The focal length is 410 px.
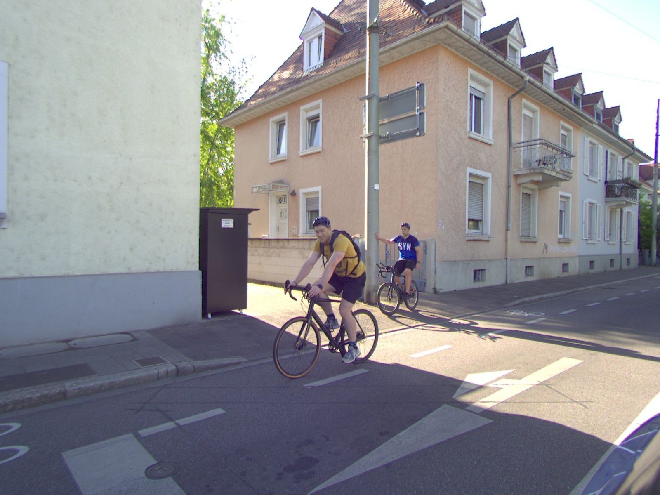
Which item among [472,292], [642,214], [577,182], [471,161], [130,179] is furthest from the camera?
[642,214]

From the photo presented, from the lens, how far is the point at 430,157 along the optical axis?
494 inches

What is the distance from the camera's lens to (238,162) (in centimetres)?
2041

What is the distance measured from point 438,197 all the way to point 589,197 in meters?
13.9

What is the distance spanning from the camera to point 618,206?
26.2 m

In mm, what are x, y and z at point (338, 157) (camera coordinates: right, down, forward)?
(289, -3231, 15270)

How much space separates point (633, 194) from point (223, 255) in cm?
3050

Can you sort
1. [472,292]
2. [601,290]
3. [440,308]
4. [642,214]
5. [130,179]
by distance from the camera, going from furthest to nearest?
[642,214] → [601,290] → [472,292] → [440,308] → [130,179]

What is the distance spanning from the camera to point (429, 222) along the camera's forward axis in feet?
41.3

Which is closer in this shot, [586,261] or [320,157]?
[320,157]

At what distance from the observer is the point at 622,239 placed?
2658cm

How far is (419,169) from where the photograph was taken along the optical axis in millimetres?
12803

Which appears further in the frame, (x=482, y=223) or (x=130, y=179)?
(x=482, y=223)

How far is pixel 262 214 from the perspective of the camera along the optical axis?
18902 millimetres

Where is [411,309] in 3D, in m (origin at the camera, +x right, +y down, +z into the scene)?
(1.79, 1.33, 9.30)

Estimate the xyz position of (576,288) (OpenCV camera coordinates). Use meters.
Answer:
(8.33, 1.34, 14.57)

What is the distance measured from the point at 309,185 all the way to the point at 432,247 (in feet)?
20.3

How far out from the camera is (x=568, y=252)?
65.6 ft

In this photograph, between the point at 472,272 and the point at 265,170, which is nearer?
the point at 472,272

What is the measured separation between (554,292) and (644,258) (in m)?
24.6

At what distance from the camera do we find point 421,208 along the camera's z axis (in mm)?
12800

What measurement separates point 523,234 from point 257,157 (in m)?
11.8

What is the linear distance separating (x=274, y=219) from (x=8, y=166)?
44.1 ft
